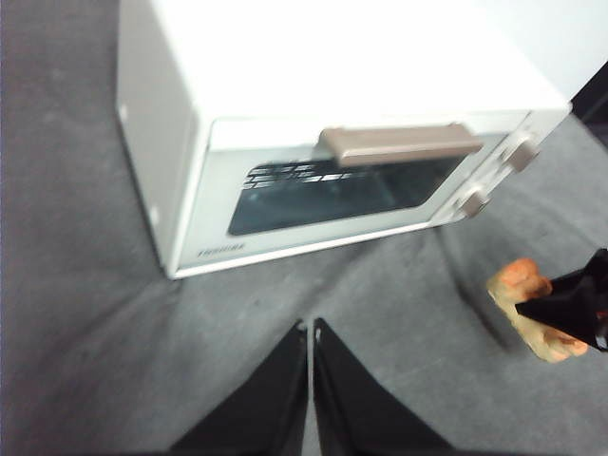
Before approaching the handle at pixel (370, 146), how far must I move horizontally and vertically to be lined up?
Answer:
0.038 meters to the right, 0.023 meters up
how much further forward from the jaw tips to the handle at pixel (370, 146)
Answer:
0.176 meters
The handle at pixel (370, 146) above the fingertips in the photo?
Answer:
yes
